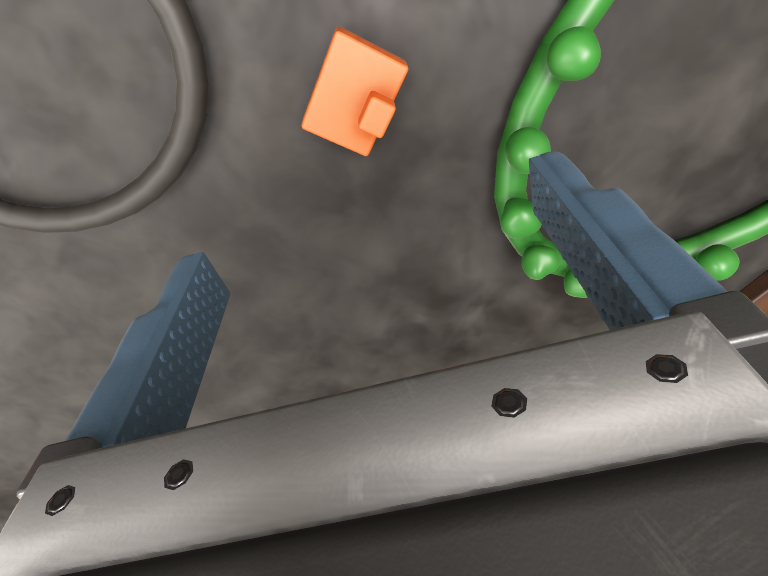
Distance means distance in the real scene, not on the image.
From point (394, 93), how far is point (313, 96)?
0.042 meters

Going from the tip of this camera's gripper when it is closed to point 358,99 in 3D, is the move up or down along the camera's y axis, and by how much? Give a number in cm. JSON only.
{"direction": "up", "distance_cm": 7.9}

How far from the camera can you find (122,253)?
0.304 metres

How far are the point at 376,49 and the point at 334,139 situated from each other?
5.0 cm

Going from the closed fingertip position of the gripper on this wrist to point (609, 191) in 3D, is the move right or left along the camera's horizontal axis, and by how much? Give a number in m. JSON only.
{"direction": "right", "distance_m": 0.063}

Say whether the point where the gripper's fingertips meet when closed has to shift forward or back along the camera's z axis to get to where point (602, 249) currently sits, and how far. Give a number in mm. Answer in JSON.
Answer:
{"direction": "back", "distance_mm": 54}

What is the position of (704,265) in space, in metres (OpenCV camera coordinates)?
(0.211, -0.015, 0.297)

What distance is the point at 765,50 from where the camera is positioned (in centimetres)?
24.7

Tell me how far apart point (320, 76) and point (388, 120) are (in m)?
0.041

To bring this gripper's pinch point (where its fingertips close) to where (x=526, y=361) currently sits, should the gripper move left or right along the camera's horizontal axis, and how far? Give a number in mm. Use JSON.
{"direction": "right", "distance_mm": 27}

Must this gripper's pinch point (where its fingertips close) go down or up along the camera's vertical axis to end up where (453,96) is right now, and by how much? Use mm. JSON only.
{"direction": "up", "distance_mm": 88}

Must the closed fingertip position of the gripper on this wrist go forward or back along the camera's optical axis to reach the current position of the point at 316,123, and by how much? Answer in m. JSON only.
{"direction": "forward", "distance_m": 0.088}

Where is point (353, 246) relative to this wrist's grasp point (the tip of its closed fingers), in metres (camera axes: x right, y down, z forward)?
(-0.015, -0.009, 0.157)

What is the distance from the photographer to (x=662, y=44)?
0.242 m

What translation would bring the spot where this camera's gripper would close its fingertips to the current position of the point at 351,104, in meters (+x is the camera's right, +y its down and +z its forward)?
(-0.011, -0.077, 0.083)

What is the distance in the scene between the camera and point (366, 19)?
22.7cm

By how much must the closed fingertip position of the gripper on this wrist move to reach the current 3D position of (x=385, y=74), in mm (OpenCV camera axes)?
(7, -89, 75)

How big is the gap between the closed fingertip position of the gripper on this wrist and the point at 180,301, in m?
0.062

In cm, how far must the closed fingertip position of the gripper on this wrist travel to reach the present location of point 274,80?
13.8

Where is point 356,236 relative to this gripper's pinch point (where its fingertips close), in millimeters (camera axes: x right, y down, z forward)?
(-13, -16, 153)
